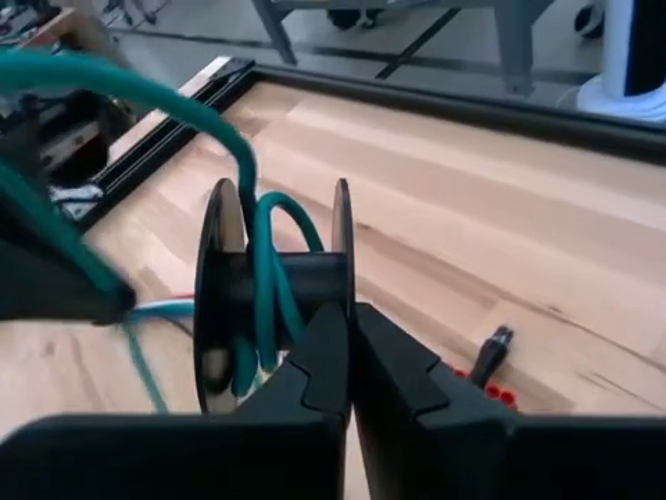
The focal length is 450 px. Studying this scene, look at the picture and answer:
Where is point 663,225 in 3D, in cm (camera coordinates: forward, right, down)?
(29.9, 21.1, -1.6)

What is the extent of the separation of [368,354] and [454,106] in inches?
15.65

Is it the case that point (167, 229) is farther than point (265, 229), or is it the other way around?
point (167, 229)

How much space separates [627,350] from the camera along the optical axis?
0.261 metres

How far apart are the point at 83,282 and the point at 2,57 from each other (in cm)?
9.0

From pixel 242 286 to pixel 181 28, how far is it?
4.331 meters

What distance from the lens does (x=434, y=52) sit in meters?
2.068

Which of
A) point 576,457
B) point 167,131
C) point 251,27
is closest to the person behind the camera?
point 576,457

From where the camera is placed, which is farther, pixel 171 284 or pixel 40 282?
pixel 171 284

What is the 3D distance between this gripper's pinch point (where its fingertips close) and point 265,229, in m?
0.033

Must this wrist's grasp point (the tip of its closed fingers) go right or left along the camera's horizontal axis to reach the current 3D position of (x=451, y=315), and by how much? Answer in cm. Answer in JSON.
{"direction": "right", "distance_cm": 7.7}

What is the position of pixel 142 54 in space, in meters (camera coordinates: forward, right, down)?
(3.740, -1.641, -1.675)

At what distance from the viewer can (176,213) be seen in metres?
0.528

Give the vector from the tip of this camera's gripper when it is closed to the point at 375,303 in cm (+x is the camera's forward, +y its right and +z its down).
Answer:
(23.4, 2.8, 2.3)

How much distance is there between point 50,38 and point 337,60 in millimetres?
1347

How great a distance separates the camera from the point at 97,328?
1.471 ft

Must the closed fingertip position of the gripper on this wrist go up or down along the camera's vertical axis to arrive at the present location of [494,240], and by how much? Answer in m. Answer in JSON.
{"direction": "up", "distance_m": 0.024}

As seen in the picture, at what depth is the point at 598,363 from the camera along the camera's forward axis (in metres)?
0.263

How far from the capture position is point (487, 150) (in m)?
0.400

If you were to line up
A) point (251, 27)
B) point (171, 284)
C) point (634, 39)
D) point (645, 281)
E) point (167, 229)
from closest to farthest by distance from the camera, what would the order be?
point (645, 281), point (171, 284), point (167, 229), point (634, 39), point (251, 27)

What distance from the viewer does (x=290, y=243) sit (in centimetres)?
42.1

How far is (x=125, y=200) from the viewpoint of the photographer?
59.7cm

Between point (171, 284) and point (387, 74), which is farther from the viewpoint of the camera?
point (387, 74)

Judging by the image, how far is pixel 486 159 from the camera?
0.395 m

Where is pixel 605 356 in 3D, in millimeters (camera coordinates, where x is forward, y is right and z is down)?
(263, 154, 60)

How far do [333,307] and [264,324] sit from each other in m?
0.023
